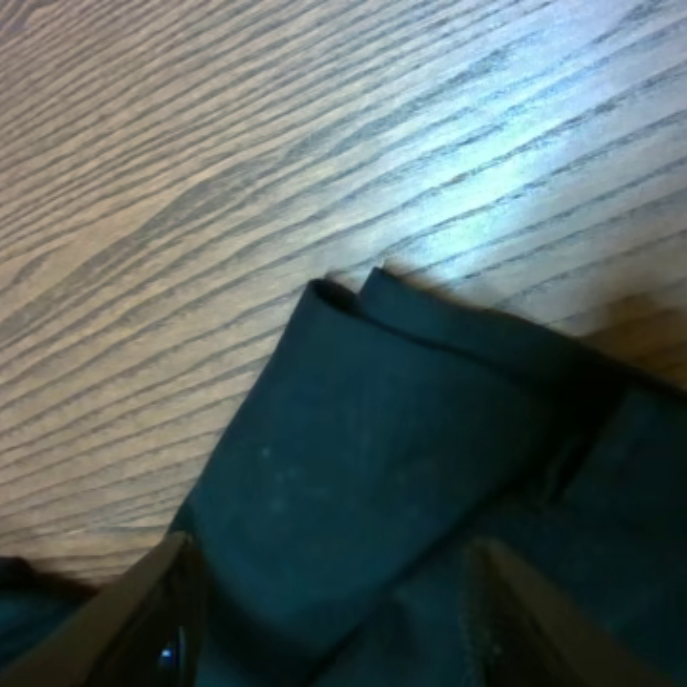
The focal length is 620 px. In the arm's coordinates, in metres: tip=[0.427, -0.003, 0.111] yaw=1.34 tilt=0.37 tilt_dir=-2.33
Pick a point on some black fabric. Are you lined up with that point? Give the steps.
Black fabric: pixel (439, 428)
Spot straight below the gripper: (443, 372)
Offset right in the image: about 0.000 m
Offset up in the image: about -0.018 m
Image right, in the arm's axes = (cos(yaw), sin(yaw)) = (cos(1.34), sin(1.34)) = (0.229, 0.973)
Image up, in the arm's axes = (-sin(yaw), cos(yaw)) = (-0.973, 0.229)
Move = offset right * image right + offset up * image up = 0.000 * (0.229, 0.973) + (-0.018) * (-0.973, 0.229) = (0.018, -0.004) m
Goal = tip + move = (0.427, -0.003) + (0.018, -0.004) = (0.445, -0.007) m
Length of the move = sqrt(0.018^2 + (-0.004)^2) = 0.018 m
Lined up (within 0.02 m)? 0.018 < 0.02, so yes
